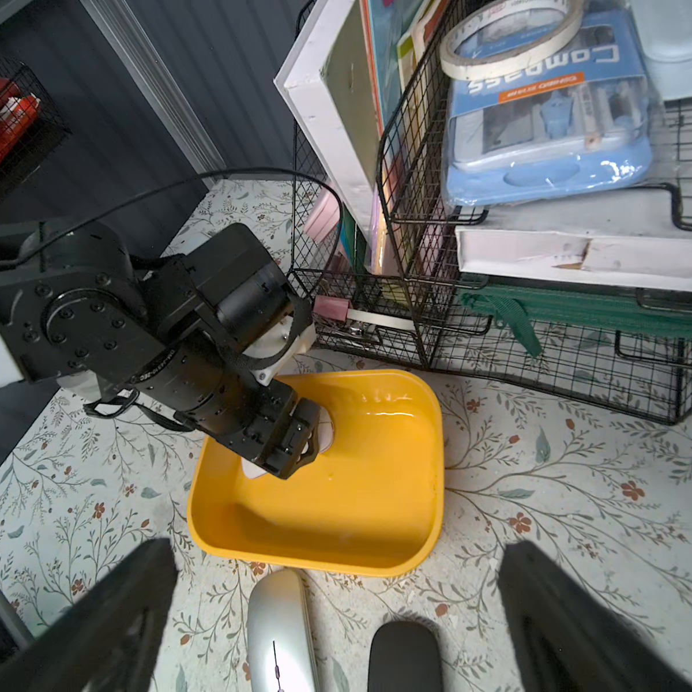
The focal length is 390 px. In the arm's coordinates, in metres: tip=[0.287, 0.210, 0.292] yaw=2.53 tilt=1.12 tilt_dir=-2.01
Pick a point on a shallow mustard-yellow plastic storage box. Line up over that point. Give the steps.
Shallow mustard-yellow plastic storage box: at (351, 517)
Where the gripper would land: (464, 617)
Error right in the image ≈ -0.094 m
Error up in the image ≈ 0.076 m
Image right, in the arm's axes = (cos(yaw), sin(yaw)) = (cos(2.53), sin(2.53)) = (-0.819, 0.574)
Image up, in the arm's axes = (-sin(yaw), cos(yaw)) = (-0.574, -0.819)
Move = error right × image right + error up × image up = -0.094 × (-0.819, 0.574) + 0.076 × (-0.574, -0.819) = (0.033, -0.116) m
New position = tip + move = (0.287, 0.210) + (0.033, -0.116) = (0.320, 0.094) m
Distance to move = √(0.033² + (-0.116)²) = 0.121 m
Already lined up (within 0.02 m)? 0.121 ≥ 0.02, so no
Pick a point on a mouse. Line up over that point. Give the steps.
Mouse: at (278, 625)
Where the gripper would land: (464, 617)
Error right in the image ≈ -0.157 m
Error up in the image ≈ -0.005 m
Image right, in the arm's axes = (cos(yaw), sin(yaw)) = (cos(2.53), sin(2.53)) = (-0.819, 0.574)
Image up, in the arm's axes = (-sin(yaw), cos(yaw)) = (-0.574, -0.819)
Move = error right × image right + error up × image up = -0.157 × (-0.819, 0.574) + (-0.005) × (-0.574, -0.819) = (0.131, -0.086) m
New position = tip + move = (0.287, 0.210) + (0.131, -0.086) = (0.418, 0.124) m
Distance to move = √(0.131² + (-0.086)²) = 0.157 m
Already lined up (within 0.02 m)? 0.157 ≥ 0.02, so no
